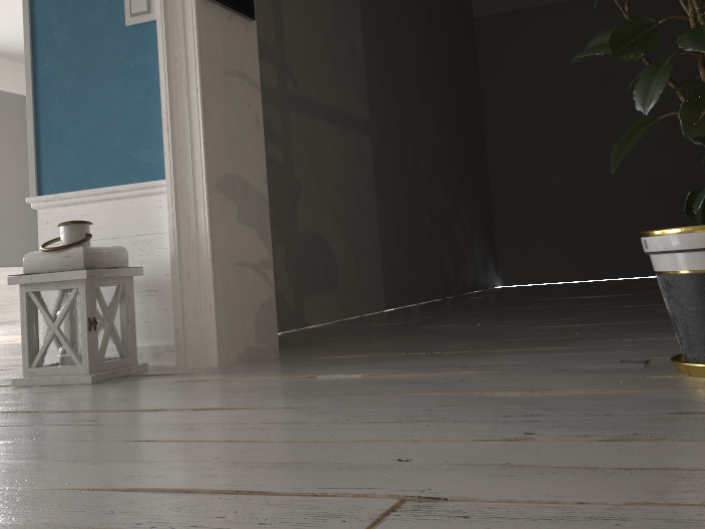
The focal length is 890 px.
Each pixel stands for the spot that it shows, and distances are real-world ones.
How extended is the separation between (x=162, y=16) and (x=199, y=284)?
0.86 meters

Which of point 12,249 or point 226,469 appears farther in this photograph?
point 12,249

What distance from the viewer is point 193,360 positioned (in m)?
2.77

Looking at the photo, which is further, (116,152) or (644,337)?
(116,152)

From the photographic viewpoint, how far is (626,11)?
6.48ft

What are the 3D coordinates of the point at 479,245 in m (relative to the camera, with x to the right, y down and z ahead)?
(1.13, -0.17, 7.91)

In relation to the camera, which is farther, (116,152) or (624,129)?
(624,129)

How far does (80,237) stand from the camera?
268 cm

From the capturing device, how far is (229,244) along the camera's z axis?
2857mm

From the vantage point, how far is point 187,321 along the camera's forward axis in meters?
2.77

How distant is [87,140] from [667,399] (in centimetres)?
208

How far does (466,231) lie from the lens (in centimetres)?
752

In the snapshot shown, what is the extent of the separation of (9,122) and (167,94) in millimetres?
8108

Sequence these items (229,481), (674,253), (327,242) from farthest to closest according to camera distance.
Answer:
(327,242) → (674,253) → (229,481)

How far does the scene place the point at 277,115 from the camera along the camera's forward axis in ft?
14.0

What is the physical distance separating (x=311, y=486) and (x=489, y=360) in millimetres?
1300

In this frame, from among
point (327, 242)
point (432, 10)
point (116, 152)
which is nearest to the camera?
point (116, 152)

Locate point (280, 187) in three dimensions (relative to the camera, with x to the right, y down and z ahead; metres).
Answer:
(-0.35, -0.37, 4.24)

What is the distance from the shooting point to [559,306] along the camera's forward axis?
4550 millimetres

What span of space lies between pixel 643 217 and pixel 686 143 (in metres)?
0.76

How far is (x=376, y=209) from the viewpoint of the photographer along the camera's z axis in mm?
5483

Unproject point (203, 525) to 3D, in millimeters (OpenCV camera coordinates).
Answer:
(-162, 281, 993)

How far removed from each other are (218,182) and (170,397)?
35.4 inches
